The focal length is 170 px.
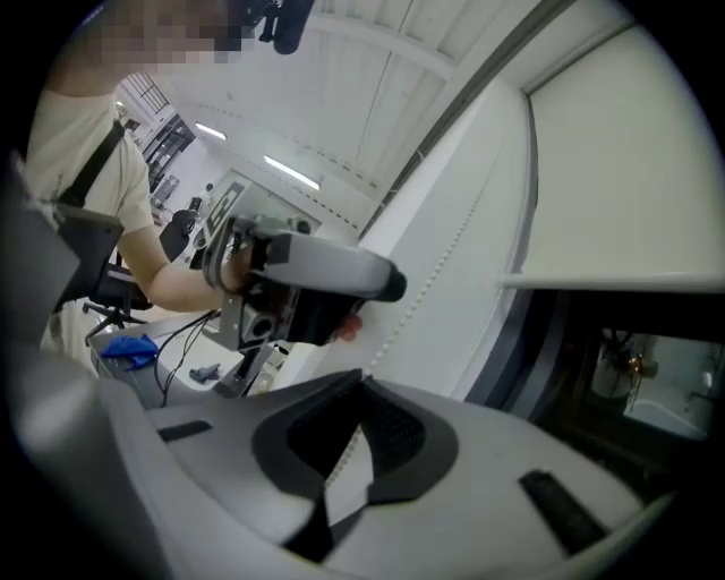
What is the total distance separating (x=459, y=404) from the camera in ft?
0.199

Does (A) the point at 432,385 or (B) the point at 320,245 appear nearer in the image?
(B) the point at 320,245

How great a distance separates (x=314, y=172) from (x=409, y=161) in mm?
2003

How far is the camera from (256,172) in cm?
348.6

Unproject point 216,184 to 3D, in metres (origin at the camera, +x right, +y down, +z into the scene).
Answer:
(-3.911, -2.780, 3.358)

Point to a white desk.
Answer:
[207,343]

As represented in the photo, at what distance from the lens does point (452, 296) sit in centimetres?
20.8

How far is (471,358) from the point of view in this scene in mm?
221

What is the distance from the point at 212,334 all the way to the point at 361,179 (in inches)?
102.38

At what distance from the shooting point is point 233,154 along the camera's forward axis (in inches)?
124.95

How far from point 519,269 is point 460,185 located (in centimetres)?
18.3

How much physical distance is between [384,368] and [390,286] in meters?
0.138

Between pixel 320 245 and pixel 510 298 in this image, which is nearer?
pixel 320 245

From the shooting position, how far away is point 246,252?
115 millimetres

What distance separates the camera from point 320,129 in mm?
1604

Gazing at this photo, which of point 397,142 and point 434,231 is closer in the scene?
point 434,231

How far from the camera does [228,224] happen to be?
9.9cm

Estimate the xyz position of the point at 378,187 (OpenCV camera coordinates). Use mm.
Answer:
(241, -1386, 2176)
